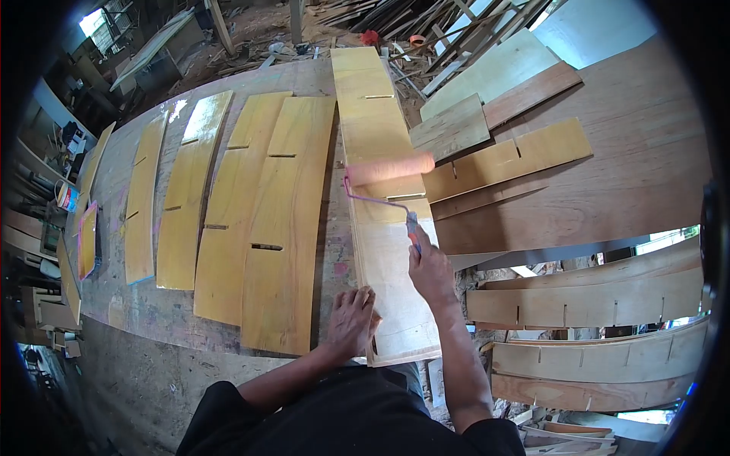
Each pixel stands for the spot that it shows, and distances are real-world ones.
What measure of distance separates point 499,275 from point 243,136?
164.7 cm

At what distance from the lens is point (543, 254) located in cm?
116.4

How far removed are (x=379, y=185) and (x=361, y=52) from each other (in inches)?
25.99

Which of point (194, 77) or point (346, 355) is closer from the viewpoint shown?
point (346, 355)

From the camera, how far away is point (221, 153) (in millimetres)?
703

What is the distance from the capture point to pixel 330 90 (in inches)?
30.87

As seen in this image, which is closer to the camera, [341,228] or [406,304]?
[406,304]

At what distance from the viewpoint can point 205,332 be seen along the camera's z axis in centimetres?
56.1

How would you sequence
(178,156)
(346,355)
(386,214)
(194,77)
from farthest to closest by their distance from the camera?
(194,77), (178,156), (386,214), (346,355)

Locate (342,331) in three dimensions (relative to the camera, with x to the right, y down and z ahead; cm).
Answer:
(-3.9, 18.6, 44.0)

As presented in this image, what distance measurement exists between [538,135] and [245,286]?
4.391 ft

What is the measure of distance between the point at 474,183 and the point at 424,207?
0.69m

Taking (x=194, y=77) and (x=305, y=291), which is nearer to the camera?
(x=305, y=291)

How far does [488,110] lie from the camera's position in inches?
40.98

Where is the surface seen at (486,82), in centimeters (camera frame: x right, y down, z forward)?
(79.3, -98.4, 108.2)

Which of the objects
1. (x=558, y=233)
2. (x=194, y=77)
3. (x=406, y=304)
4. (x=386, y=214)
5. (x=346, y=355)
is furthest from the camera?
(x=194, y=77)

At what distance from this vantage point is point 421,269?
0.42m

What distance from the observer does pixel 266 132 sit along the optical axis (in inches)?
27.69

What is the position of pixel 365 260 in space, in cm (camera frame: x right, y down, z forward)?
(0.9, 5.6, 56.6)

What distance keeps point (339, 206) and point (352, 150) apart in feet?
0.55

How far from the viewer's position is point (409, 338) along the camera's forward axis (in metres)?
0.52

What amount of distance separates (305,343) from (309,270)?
202 millimetres

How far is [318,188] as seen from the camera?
2.201 feet
